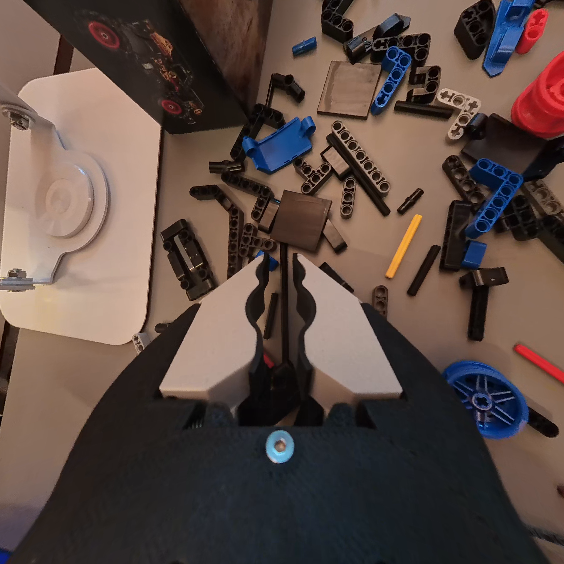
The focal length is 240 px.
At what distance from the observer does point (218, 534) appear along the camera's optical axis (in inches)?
1.52

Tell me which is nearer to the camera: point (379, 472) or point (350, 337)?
point (379, 472)

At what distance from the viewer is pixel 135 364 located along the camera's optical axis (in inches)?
2.78

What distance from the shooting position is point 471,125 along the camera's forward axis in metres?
0.12

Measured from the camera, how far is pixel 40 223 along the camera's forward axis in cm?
20.0

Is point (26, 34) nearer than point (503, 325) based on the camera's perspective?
No

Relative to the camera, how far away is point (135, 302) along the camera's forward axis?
0.610 feet

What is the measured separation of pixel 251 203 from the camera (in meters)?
0.17

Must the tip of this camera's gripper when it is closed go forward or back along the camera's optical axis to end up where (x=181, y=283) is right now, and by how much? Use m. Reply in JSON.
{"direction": "forward", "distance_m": 0.019}

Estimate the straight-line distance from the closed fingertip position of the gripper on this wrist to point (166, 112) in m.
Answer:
0.13

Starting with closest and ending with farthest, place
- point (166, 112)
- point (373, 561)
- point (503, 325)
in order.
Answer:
point (373, 561), point (503, 325), point (166, 112)

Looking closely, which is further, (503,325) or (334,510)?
(503,325)

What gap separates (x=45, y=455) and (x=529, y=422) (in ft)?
1.17

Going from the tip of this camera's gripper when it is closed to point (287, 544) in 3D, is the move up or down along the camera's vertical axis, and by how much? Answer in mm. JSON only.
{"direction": "down", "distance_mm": 57}

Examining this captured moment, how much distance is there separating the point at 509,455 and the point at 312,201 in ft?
0.58

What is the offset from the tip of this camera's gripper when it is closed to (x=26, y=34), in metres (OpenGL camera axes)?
(-0.244, 0.220, -0.074)

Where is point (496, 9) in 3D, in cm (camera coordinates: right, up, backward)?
(11.9, 15.1, -13.1)

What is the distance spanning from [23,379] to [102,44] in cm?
27.6

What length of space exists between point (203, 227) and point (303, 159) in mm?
85

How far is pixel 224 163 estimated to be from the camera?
0.16 m

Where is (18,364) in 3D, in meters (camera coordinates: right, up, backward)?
(-0.246, -0.077, -0.221)

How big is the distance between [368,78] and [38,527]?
0.720ft

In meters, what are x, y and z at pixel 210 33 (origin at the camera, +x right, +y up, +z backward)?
(-0.034, 0.118, -0.113)

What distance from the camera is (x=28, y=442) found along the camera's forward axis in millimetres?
216

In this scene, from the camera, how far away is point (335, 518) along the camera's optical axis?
4.0 cm

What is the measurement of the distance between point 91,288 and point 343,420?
0.735ft

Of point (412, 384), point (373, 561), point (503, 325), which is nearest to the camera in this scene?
point (373, 561)
